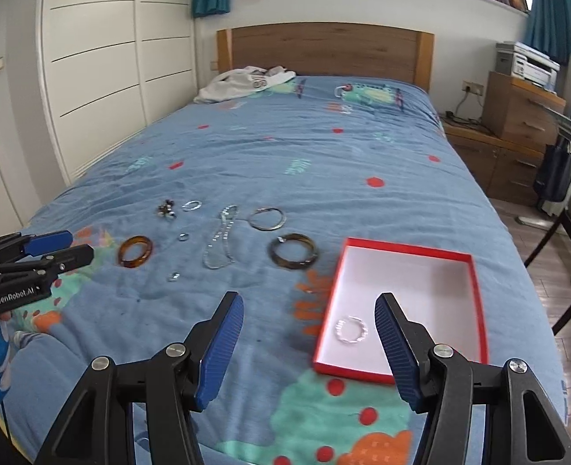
The estimated distance from the surface at (363, 134) to the surface at (416, 12) is 129 centimeters.
The red box @ (408, 250) has a depth from the camera of 38 centimeters.
Measured point to point, the white garment @ (245, 83) and the red box @ (408, 250) are 146 centimeters apart.
The white garment @ (245, 83) has a depth from the camera of 144 centimeters.
By my estimate, the surface at (221, 410) is 26 centimeters from the camera.
